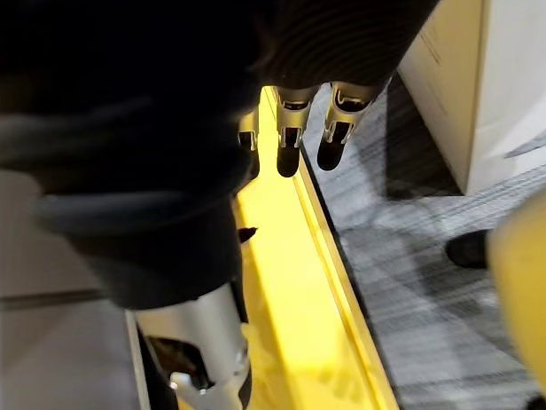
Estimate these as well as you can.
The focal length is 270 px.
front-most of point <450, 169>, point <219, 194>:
point <219, 194>
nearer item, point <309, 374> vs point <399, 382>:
point <309, 374>
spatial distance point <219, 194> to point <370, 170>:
0.591 meters
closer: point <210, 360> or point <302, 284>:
point <210, 360>
